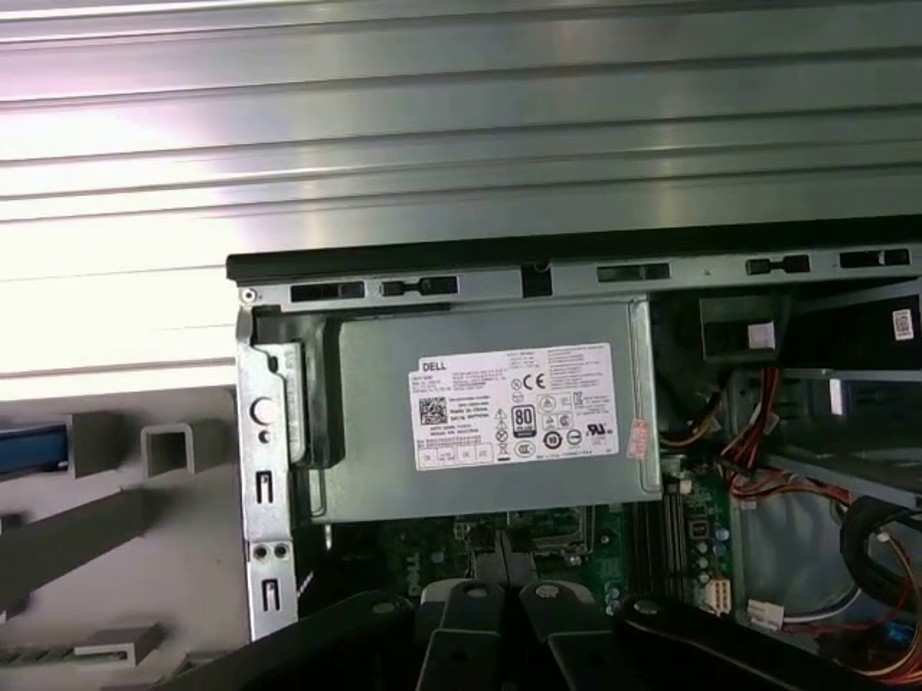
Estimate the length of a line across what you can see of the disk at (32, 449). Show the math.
Real size ≈ 2.5 cm
Opposite edges: (31, 428), (35, 472)
Size in the image = √((35 - 31)² + (472 - 428)²) = 44 px
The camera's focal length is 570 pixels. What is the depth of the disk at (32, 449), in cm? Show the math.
Distance from the camera = focal length · real size / size in the image = 570 · 2.5 / 44 = 32.4 cm
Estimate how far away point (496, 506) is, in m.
0.215
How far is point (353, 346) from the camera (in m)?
0.214
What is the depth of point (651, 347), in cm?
21.8
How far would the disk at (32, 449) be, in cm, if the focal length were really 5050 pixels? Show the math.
Distance from the camera = focal length · real size / size in the image = 5050 · 2.5 / 44 = 286.9 cm
